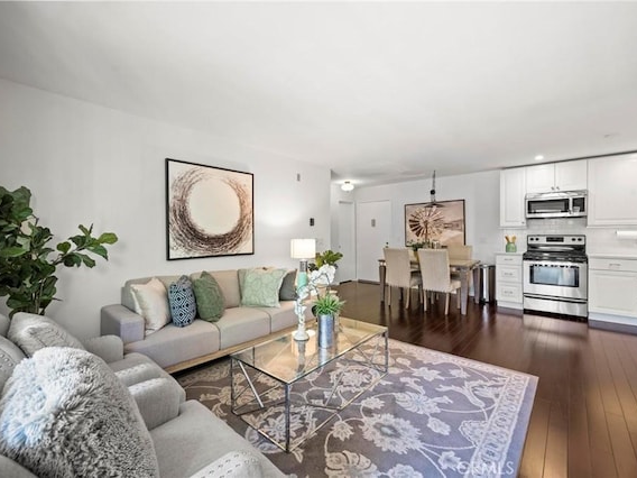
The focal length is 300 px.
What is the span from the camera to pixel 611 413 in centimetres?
205

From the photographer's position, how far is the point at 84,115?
2709mm

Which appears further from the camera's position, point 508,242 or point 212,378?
point 508,242

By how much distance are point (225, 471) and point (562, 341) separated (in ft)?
13.0

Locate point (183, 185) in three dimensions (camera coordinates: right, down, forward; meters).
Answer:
(-1.46, -0.58, 3.30)

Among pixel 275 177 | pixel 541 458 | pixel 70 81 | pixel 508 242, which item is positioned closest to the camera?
pixel 541 458

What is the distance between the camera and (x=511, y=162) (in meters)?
4.74

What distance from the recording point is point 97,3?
154 centimetres

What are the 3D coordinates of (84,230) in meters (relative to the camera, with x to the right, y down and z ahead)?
(-1.83, -0.07, 2.40)

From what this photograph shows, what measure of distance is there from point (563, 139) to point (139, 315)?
4.93 metres

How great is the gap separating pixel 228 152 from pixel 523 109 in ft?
10.4

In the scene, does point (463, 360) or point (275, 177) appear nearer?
point (463, 360)

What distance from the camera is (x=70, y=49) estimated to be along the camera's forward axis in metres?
1.95

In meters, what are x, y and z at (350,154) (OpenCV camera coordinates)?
(0.46, -1.21, 4.27)

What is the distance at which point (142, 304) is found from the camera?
8.53 ft

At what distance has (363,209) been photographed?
7.49 meters

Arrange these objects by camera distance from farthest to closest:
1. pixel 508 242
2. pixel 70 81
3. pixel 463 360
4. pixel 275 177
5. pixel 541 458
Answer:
pixel 508 242
pixel 275 177
pixel 463 360
pixel 70 81
pixel 541 458

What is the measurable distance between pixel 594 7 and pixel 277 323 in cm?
332

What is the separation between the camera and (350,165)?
4.97 meters

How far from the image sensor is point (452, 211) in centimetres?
607

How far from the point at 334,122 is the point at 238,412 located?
2696mm

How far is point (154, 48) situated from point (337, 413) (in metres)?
2.67

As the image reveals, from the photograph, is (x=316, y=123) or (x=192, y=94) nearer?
(x=192, y=94)
